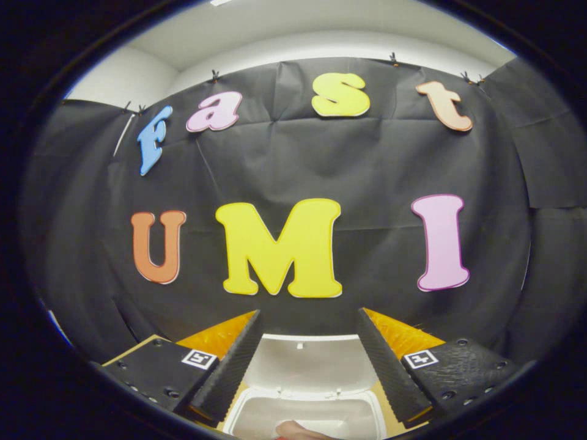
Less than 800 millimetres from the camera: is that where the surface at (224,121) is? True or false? True
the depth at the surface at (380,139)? ~474 millimetres
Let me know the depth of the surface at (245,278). ~513 millimetres
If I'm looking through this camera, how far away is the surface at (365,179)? ~477 millimetres
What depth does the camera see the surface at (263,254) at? ~505 millimetres
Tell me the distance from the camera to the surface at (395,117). ~461 millimetres
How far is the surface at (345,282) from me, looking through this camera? ~464 millimetres
